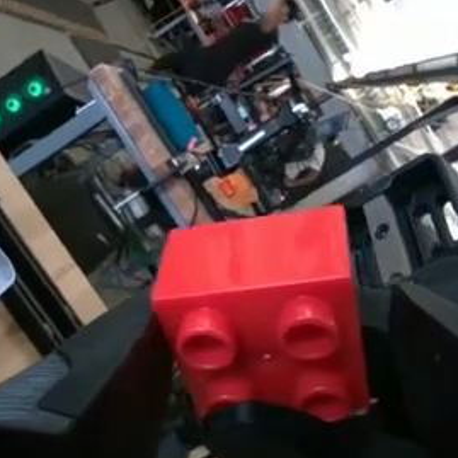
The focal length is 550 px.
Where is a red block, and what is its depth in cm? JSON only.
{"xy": [252, 288], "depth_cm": 9.1}
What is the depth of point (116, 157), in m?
2.789
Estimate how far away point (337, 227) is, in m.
0.102
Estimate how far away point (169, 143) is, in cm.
172.4
